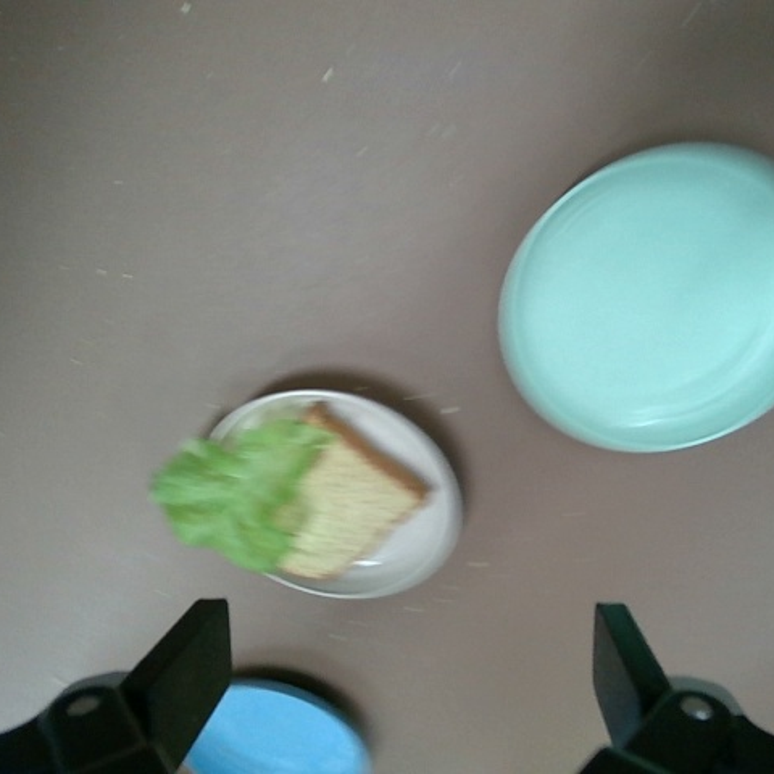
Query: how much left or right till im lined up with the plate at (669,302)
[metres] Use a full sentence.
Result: Seen from the wrist camera, the plate at (669,302) is offset from the fingertips by 0.151 m right.
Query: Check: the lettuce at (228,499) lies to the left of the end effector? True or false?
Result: true
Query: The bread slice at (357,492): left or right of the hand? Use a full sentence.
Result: Horizontally, the bread slice at (357,492) is offset from the gripper to the left.
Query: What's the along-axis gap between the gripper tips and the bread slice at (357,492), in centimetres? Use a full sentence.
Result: Depth-wise, along the approach, the bread slice at (357,492) lies in front of the fingers by 31.6 cm.
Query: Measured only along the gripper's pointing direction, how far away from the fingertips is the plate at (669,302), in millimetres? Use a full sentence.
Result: Along the tool axis, the plate at (669,302) sits beyond the tool tip by 254 mm.
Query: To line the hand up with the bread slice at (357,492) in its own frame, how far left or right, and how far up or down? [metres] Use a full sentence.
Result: To line the gripper up with the bread slice at (357,492) in its own frame, it should move 0.066 m left and 0.057 m down.
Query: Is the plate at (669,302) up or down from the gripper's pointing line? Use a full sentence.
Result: In the gripper's frame, the vertical direction toward the plate at (669,302) is up.
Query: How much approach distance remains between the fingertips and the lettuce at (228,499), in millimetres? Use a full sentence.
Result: For the fingertips to be even with the lettuce at (228,499), the arm must advance 319 mm.
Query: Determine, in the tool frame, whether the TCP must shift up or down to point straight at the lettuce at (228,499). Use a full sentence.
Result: In the gripper frame, the vertical direction toward the lettuce at (228,499) is down.
